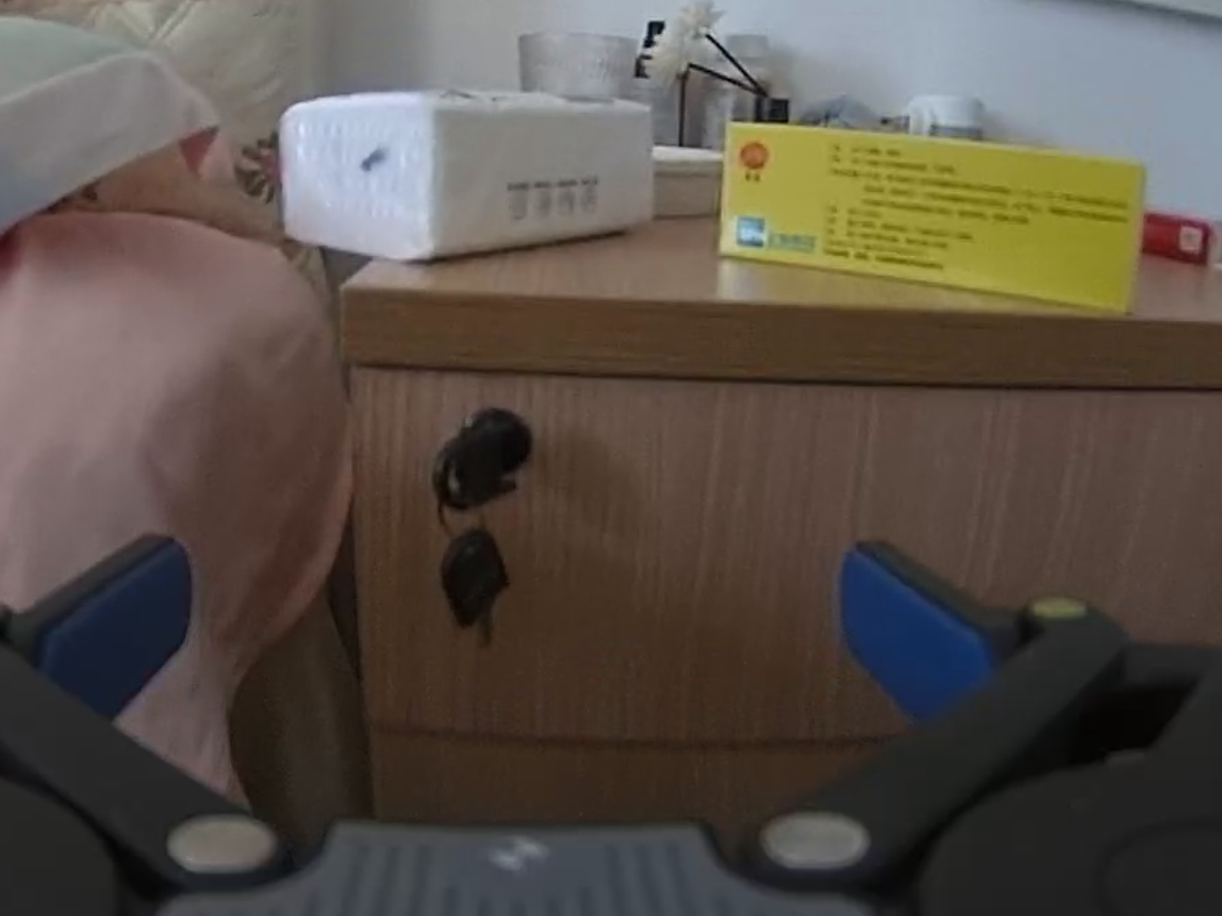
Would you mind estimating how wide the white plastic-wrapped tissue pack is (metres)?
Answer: 0.056 m
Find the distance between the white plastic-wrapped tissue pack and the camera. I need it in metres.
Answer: 0.348 m
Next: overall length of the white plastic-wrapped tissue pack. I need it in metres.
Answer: 0.155 m
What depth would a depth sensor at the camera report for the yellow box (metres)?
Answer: 0.330 m
